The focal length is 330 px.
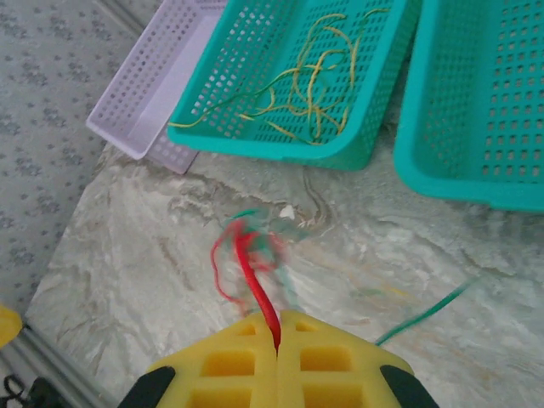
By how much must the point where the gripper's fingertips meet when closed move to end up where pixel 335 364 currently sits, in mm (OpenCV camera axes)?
(13, 0, -21)

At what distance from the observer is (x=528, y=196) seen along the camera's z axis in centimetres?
18.4

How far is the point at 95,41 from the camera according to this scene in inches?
29.25

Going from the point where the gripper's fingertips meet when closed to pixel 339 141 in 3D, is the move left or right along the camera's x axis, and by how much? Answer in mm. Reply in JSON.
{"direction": "right", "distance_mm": 51}

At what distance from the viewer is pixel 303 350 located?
2.78 inches

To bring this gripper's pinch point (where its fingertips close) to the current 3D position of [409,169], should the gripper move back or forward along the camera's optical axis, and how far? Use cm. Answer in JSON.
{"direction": "forward", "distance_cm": 13.4}

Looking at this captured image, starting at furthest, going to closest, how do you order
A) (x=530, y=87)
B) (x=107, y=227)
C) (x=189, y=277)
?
(x=107, y=227)
(x=189, y=277)
(x=530, y=87)

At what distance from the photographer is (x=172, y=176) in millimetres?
552

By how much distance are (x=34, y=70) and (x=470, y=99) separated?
0.77m

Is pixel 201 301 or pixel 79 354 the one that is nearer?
pixel 201 301

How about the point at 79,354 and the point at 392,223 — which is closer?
the point at 392,223

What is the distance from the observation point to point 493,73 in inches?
12.71

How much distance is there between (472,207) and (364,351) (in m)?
0.28

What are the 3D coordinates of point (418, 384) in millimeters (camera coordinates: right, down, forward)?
(25, 32, 58)

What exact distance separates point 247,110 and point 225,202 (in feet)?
0.45

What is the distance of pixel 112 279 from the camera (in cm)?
53.6

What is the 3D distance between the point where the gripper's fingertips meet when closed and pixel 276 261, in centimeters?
29.1

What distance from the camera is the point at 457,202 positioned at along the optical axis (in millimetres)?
301

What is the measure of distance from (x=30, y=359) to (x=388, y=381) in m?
0.73

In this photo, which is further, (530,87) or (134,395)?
(530,87)

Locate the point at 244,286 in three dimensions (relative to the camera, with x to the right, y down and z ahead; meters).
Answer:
(-0.034, 0.098, 0.393)

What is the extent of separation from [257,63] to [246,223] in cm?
23.7

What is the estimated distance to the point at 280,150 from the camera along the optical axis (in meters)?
0.29

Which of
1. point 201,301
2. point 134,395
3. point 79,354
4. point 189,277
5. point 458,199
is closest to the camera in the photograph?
point 134,395

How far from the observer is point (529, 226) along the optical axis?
0.27 metres

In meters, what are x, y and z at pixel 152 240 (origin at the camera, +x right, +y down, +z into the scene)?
(-0.188, 0.057, 0.516)

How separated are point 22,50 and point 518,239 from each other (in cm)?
85.1
